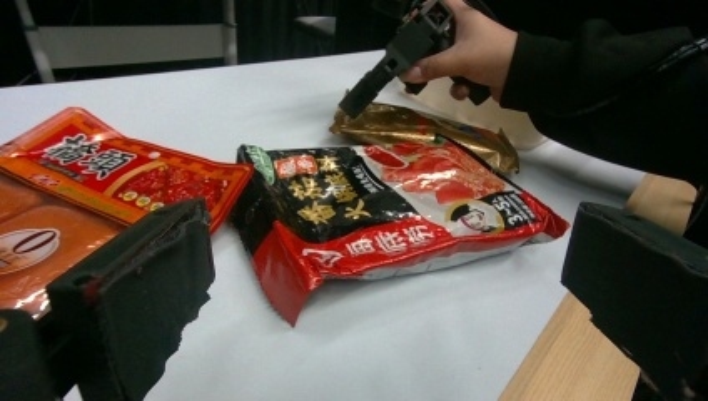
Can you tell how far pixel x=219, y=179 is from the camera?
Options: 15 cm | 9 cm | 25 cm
25 cm
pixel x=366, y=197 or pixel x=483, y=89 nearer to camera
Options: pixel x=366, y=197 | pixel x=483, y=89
pixel x=366, y=197
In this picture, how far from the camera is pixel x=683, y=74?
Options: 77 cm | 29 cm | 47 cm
29 cm
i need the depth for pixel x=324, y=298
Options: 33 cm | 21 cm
21 cm
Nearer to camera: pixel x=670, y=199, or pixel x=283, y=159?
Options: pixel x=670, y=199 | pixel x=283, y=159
pixel x=283, y=159
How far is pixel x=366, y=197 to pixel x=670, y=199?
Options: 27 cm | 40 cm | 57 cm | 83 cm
40 cm
